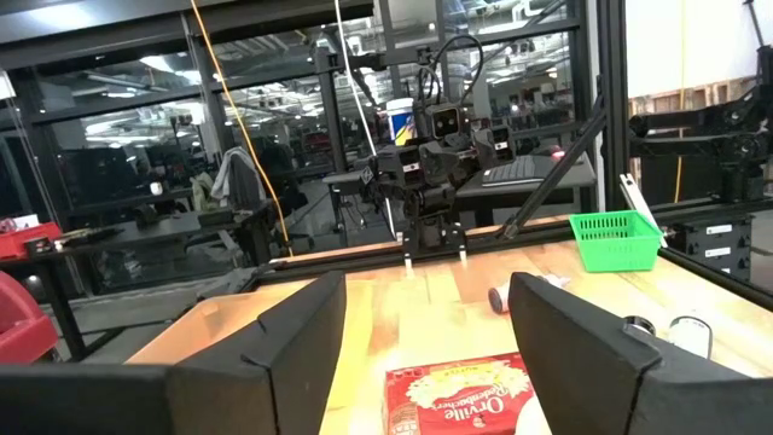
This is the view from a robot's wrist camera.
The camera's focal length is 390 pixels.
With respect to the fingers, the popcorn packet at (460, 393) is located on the right.
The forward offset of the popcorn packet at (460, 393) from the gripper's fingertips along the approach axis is 21 cm.
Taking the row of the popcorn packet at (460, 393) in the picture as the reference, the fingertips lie above it.
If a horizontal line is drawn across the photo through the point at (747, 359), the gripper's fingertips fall above it.
